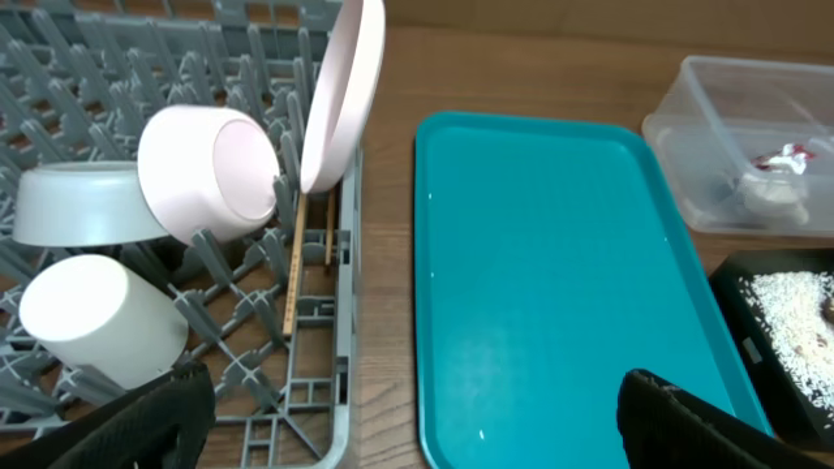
[request] If the end effector travels 9.9 cm straight along where it's pointed, does it stop short of the black tray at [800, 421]? Reply YES or NO.
[reply] YES
[request] Is the target, the black tray, left or right of where the fingers are? Answer in a sentence.
[reply] Relative to my fingers, the black tray is on my right.
[request] Is the black tray higher or lower than the gripper's aim point in the wrist camera, and by what distance? Give it in centimeters. Roughly is fine. Answer in a sentence.
[reply] In the wrist view, the vertical jog that puts the tool tip in line with the black tray is 22 cm down.
